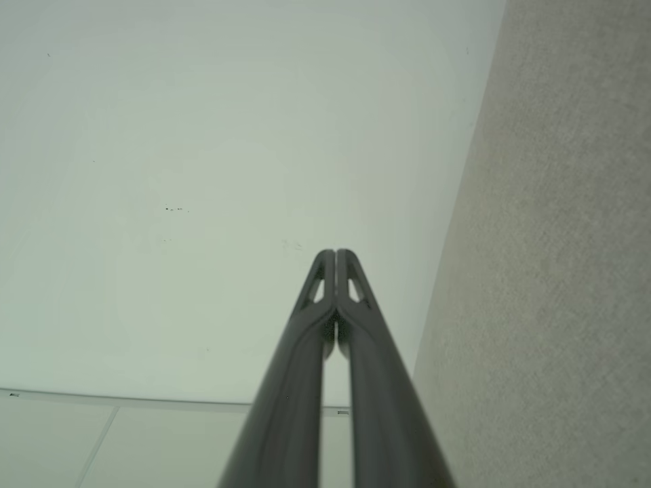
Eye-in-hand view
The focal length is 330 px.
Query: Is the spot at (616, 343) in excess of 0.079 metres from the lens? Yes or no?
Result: yes
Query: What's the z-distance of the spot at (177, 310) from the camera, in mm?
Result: The spot at (177, 310) sits 799 millimetres from the camera.
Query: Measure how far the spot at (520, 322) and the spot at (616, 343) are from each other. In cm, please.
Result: The 3D distance between the spot at (520, 322) and the spot at (616, 343) comes to 8.8 centimetres.
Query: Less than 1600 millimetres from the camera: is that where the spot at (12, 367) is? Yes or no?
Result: yes
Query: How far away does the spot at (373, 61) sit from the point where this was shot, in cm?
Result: The distance from the camera to the spot at (373, 61) is 50.5 centimetres.
